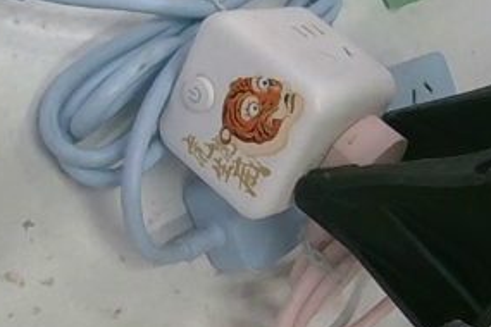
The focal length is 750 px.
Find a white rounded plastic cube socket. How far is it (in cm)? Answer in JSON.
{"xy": [281, 85], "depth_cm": 24.5}
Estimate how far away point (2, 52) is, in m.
0.272
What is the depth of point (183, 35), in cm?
29.4
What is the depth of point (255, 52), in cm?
24.7
